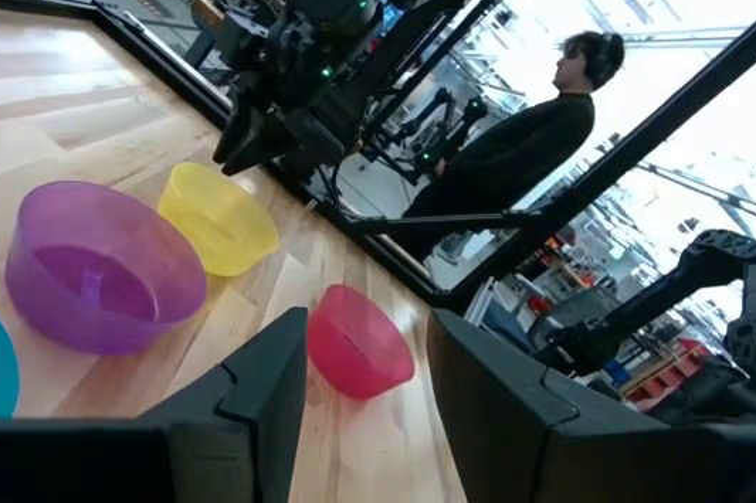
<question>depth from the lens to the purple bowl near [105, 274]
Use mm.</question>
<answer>~322 millimetres</answer>
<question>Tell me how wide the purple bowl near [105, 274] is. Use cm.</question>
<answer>~11.4 centimetres</answer>
